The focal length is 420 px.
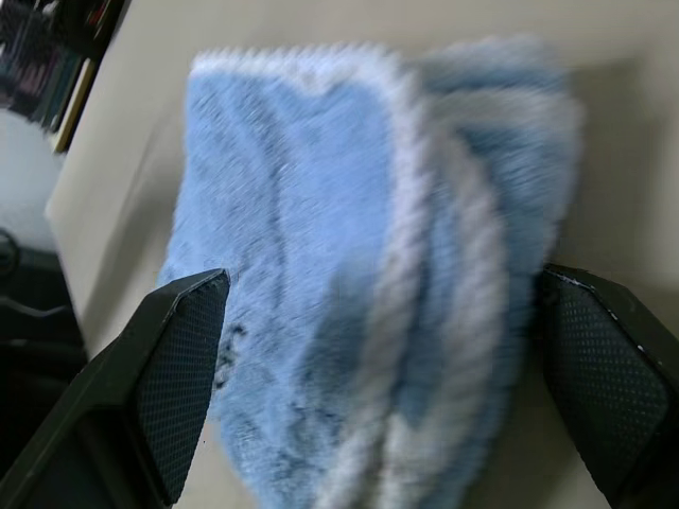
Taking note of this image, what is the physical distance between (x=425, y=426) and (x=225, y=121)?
11.7cm

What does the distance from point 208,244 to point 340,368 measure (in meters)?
0.088

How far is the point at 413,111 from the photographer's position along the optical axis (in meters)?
0.084

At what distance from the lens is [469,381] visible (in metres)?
0.079

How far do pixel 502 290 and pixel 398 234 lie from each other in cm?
2.2

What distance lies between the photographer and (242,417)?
0.113m

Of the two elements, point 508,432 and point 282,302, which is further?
point 282,302

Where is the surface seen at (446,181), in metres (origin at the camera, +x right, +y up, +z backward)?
(0.022, 0.014, -0.081)

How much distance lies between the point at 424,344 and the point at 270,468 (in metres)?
0.055

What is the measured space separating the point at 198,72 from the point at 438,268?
0.394 feet

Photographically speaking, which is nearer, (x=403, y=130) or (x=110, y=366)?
(x=110, y=366)

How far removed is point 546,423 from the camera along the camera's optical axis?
8.4cm

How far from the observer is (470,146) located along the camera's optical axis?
8.7cm

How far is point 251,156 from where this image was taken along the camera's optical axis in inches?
5.48

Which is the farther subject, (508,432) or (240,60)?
(240,60)

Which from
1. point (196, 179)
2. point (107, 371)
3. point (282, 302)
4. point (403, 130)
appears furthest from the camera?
point (196, 179)

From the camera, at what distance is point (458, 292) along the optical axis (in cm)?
8.0

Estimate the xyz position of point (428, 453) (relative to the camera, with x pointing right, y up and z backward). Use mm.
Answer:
(18, -38, -80)

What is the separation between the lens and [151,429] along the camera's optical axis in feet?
0.201

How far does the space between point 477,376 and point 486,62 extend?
0.219ft

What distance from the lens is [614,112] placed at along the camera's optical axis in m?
0.089

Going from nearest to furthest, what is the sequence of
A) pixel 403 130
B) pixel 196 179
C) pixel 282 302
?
pixel 403 130 < pixel 282 302 < pixel 196 179

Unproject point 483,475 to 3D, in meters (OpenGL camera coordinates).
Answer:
(0.032, -0.047, -0.088)
